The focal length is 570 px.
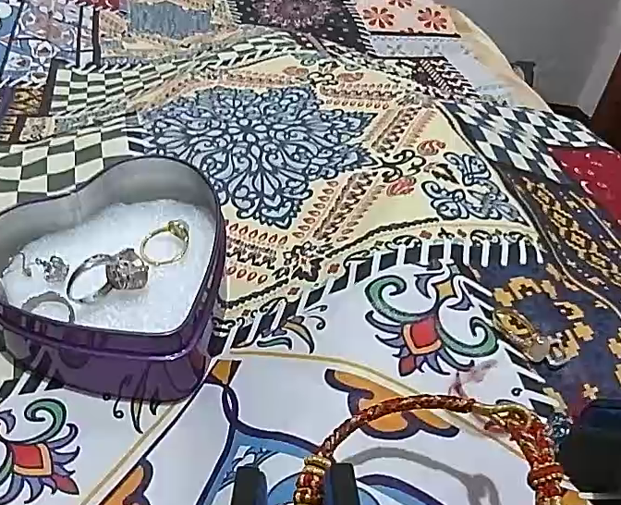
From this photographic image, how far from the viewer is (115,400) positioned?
187 millimetres

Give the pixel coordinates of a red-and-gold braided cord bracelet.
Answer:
(427, 486)

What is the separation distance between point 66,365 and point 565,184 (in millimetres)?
302

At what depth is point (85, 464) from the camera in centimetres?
16.1

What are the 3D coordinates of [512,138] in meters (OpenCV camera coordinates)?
(0.126, -0.074, 0.338)

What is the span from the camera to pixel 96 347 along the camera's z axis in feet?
0.569

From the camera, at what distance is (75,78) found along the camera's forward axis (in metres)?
0.443

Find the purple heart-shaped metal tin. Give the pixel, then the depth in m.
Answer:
(103, 291), 0.191 m

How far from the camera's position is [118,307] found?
185 millimetres

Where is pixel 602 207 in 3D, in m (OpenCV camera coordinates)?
(0.182, -0.034, 0.325)

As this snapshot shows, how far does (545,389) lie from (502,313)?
37mm

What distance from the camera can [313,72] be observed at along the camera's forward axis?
378 mm

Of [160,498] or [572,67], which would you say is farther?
[572,67]

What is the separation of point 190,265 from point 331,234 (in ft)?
0.222

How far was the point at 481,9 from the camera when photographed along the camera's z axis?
170.3cm

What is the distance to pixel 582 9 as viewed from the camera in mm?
1823

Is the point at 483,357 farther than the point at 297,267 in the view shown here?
No

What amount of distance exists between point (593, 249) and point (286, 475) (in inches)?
8.56

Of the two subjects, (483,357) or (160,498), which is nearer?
(160,498)
